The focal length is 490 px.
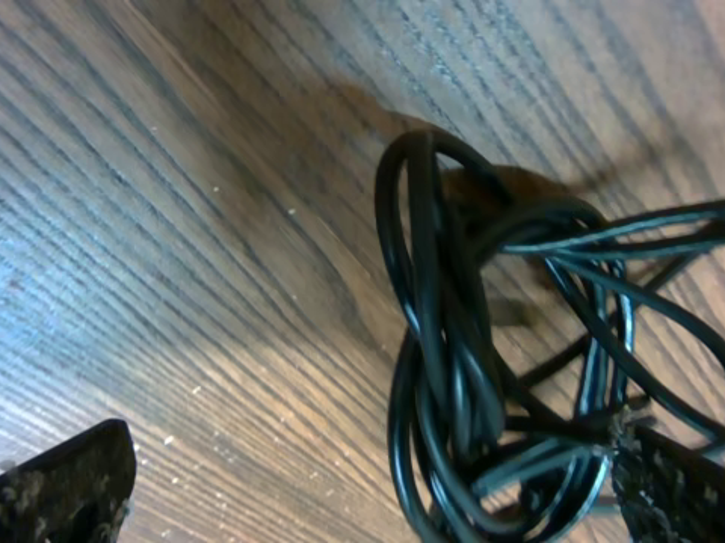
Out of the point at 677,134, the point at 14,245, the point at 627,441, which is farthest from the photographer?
the point at 677,134

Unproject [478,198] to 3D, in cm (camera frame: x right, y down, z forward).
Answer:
(3.2, -2.0, 13.4)

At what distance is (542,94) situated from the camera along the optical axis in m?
0.13

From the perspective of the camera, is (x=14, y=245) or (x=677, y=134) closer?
(x=14, y=245)

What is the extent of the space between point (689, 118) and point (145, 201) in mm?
150

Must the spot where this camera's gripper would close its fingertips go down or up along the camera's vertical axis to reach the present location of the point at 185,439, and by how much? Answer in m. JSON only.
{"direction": "down", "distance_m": 0.021}

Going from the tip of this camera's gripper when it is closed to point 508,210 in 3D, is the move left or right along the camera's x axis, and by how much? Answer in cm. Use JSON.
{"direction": "right", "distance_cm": 3.6}

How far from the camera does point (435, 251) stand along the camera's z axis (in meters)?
0.09

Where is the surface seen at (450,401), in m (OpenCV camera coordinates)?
(0.018, 0.027, 0.101)

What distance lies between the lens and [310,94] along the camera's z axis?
11.5 centimetres

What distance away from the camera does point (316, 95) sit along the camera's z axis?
11.5 cm

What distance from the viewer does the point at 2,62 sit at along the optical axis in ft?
0.33

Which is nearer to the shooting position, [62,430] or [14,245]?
[14,245]

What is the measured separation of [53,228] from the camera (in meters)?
0.12

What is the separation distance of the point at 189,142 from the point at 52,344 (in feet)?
0.23

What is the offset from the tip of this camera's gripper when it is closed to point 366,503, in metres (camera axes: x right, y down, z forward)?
(0.000, 0.058, 0.099)

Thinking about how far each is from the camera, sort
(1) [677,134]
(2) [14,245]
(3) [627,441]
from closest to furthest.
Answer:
1. (3) [627,441]
2. (2) [14,245]
3. (1) [677,134]

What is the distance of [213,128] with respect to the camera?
0.12 m

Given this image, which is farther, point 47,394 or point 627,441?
point 47,394

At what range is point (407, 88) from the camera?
0.389 feet

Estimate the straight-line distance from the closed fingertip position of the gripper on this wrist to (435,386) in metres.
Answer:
0.02

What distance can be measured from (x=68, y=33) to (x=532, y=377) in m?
0.17

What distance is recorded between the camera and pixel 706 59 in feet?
0.42

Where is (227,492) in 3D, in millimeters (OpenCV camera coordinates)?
(-48, 79, 176)

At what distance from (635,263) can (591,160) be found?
4.3cm

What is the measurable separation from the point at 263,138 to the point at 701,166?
0.13 m
